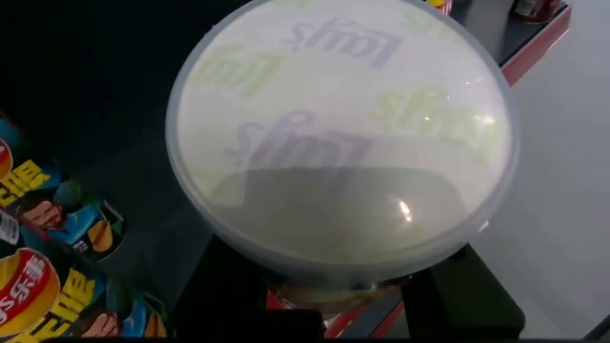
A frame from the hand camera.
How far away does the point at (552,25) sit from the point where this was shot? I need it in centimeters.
The depth is 51.3 cm.

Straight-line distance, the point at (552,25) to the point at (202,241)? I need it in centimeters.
approx 63.9 cm

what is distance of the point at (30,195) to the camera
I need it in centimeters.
About 25.3 cm from the camera.

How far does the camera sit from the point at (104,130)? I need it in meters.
Its depth is about 0.420 m.

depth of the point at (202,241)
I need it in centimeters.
Estimated at 33.5 cm.

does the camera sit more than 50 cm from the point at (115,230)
no

